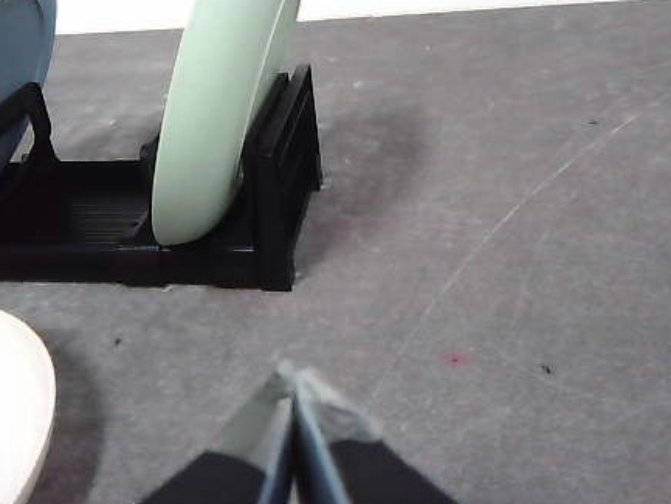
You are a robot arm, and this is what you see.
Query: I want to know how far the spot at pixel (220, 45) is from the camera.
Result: Approximately 0.266 metres
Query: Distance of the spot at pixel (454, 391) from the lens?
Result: Approximately 0.291 metres
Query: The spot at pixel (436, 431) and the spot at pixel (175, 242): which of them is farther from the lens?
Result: The spot at pixel (175, 242)
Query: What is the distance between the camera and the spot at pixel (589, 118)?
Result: Approximately 0.487 metres
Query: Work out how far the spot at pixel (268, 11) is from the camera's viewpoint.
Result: Approximately 0.286 metres
